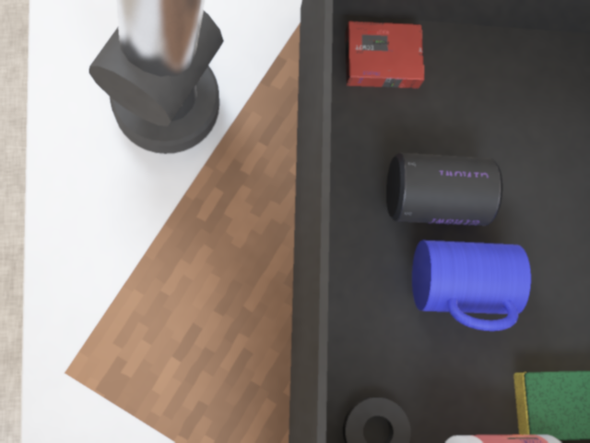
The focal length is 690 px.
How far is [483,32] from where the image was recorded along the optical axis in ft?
2.79

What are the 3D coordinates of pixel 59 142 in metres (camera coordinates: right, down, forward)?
(-0.261, -0.087, 0.769)

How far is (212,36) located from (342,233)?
0.844ft

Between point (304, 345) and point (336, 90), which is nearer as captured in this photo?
point (304, 345)

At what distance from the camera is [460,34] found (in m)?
0.85

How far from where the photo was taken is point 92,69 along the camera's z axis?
25.42 inches

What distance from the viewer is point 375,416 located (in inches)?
28.94

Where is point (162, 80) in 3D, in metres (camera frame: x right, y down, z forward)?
(-0.120, -0.128, 0.631)

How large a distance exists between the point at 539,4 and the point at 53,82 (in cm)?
56.4

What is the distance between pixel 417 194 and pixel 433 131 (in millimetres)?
127

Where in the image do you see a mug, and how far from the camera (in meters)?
[471,281], 0.703 meters

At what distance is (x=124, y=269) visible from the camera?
29.34 inches

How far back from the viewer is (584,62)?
85.6cm

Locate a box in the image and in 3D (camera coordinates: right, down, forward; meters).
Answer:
(383, 54), at (0.103, -0.192, 0.802)

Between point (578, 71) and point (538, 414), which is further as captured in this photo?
point (578, 71)

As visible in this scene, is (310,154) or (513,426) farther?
(513,426)

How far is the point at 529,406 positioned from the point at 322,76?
0.41m

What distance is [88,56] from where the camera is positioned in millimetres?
794

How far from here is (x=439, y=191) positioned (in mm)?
722
